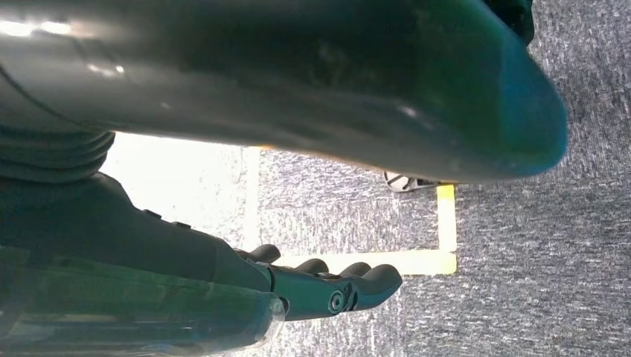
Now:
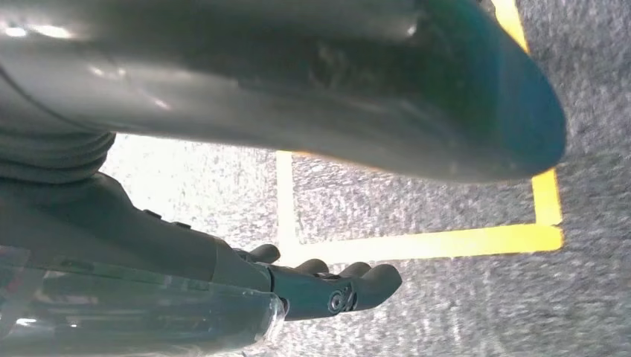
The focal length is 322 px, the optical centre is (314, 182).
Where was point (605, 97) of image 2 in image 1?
out of view
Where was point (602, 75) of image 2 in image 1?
out of view
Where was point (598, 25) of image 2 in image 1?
out of view
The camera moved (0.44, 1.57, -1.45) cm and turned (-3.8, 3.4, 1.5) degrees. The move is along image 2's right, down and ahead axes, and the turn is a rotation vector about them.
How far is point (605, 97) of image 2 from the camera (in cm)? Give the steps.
Match in image 1: out of view, so can't triangulate
Depth ~ 45.6 cm
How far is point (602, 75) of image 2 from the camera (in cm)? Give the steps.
Match in image 1: out of view, so can't triangulate
Depth ~ 46.2 cm
